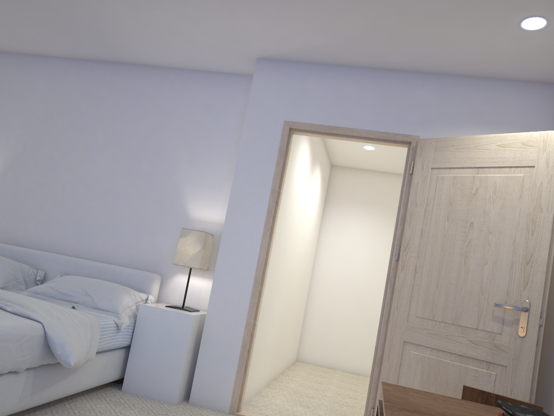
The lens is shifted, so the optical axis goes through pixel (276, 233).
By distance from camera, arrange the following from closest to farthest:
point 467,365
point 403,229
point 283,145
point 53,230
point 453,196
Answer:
point 467,365 < point 453,196 < point 403,229 < point 283,145 < point 53,230

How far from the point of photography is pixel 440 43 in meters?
2.87

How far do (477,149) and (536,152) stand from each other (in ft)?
1.06

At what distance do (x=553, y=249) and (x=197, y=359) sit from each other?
7.84ft

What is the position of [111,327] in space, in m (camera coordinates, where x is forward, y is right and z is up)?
(3.03, -1.05, -0.59)

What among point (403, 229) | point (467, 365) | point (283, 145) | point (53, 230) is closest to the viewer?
point (467, 365)

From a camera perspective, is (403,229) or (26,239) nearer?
(403,229)

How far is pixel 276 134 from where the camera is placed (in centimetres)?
341

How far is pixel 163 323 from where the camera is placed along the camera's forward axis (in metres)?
3.28

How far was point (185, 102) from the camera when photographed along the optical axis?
3917 millimetres

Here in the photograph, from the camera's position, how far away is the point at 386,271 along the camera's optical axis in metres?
5.85

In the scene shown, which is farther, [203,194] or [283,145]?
[203,194]

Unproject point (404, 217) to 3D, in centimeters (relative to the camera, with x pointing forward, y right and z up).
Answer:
(316, 84, 11)

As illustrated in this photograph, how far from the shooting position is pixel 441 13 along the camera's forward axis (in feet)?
8.46

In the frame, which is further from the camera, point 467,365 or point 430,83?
point 430,83

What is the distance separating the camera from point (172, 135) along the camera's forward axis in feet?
12.8

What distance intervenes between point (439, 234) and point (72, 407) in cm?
240

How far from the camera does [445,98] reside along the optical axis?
3.21 meters

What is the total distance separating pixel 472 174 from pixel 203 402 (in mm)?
2291

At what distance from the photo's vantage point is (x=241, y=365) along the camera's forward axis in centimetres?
325

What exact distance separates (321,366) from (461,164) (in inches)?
142

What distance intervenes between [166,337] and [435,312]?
5.76ft

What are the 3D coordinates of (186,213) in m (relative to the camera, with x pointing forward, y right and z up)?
(3.79, -0.71, 0.16)
